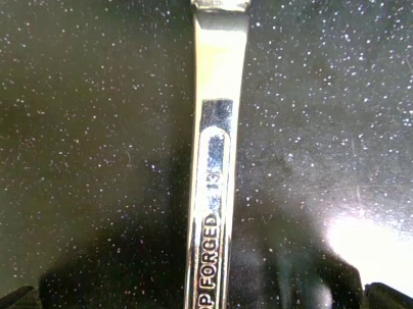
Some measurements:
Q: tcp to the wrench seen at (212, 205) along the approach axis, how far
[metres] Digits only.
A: 0.013
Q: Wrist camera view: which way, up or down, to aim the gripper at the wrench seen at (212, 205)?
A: up
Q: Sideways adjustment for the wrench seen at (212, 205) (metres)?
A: right by 0.004
